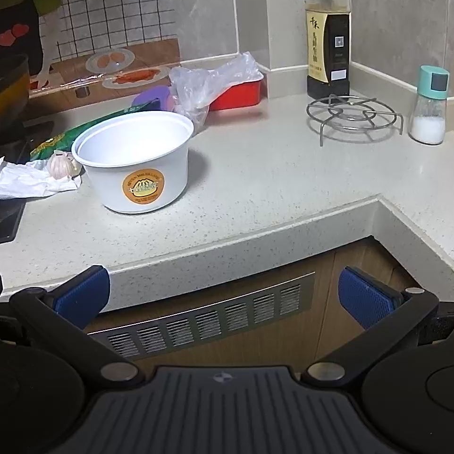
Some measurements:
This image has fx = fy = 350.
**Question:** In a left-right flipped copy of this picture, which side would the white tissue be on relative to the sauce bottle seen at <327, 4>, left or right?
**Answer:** right

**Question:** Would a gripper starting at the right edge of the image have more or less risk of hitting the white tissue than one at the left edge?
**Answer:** less

